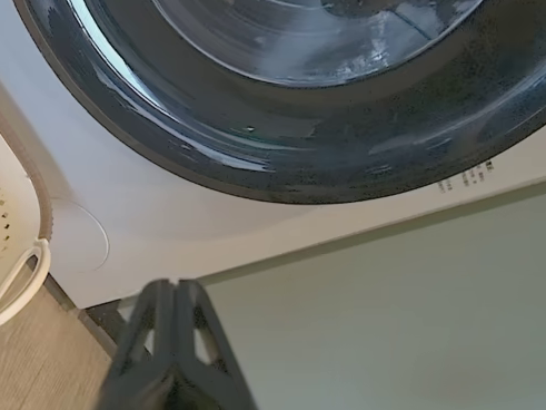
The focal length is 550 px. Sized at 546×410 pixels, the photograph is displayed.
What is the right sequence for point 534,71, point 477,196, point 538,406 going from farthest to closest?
point 538,406
point 477,196
point 534,71

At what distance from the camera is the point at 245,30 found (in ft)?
1.522

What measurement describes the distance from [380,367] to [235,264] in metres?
0.216

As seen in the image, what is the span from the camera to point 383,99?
448 millimetres

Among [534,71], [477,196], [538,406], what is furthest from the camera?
[538,406]

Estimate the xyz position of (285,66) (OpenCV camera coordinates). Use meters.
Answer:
(0.009, -0.113, 0.460)

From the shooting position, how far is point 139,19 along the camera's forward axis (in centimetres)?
44.7

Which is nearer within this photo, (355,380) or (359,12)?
(359,12)

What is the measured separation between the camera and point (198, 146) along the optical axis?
1.562ft

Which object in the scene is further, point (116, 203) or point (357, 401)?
point (357, 401)

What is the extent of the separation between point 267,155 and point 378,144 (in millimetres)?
90

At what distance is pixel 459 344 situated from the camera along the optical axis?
625mm

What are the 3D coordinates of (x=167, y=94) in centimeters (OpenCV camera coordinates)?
(-9.0, -9.4, 46.1)

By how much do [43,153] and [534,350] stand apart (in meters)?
0.554

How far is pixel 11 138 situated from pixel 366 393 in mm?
509

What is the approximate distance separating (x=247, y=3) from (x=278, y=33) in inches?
1.43

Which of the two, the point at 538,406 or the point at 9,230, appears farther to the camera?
the point at 538,406

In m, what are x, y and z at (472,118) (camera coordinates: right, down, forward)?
(0.147, -0.064, 0.443)

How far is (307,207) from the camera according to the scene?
0.545 m

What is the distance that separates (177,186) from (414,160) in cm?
22.6

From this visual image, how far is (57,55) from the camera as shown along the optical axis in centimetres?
44.2

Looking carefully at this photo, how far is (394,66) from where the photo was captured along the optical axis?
0.442 meters

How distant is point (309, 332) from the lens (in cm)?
64.6
